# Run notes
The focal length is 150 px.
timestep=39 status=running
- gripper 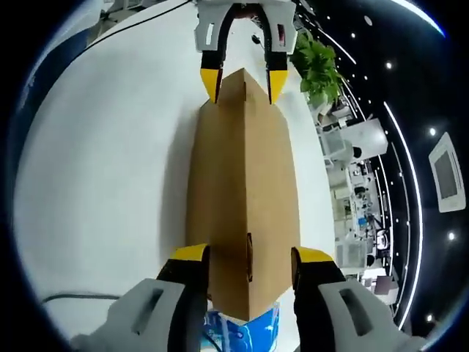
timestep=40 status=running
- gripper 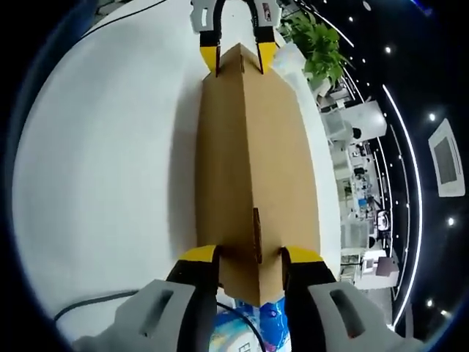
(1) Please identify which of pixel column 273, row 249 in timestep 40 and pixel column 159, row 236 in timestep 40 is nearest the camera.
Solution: Pixel column 273, row 249 in timestep 40
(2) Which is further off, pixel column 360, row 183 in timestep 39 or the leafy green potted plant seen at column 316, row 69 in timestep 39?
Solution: Pixel column 360, row 183 in timestep 39
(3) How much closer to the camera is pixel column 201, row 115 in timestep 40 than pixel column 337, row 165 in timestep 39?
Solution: 8.1 feet
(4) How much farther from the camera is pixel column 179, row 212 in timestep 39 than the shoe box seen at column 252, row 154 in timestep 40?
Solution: 0.2 feet
